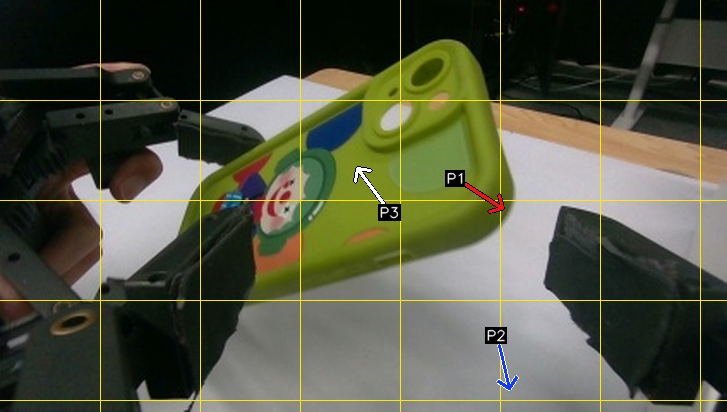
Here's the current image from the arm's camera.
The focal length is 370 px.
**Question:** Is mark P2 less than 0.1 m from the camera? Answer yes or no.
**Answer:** no

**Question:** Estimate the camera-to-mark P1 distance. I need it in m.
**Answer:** roughly 0.090 m

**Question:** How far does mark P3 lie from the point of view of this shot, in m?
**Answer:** roughly 0.124 m

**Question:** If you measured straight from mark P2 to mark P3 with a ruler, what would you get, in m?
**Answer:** roughly 0.168 m

